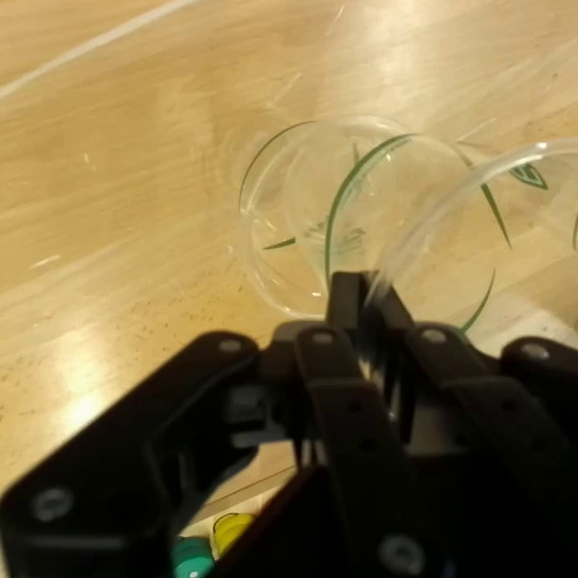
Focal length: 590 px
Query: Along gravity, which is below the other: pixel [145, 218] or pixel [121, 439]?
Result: Pixel [145, 218]
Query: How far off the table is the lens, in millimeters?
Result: ~320 mm
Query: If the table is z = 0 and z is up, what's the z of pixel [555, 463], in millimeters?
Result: ~278 mm
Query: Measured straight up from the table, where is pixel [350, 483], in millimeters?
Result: ~272 mm
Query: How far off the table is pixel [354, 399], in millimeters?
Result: ~253 mm
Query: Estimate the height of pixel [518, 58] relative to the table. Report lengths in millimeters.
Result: ~0 mm
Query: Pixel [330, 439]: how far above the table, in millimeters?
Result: ~262 mm
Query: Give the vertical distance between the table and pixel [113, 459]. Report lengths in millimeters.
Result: ~251 mm
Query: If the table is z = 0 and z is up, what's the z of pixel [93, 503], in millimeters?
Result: ~259 mm
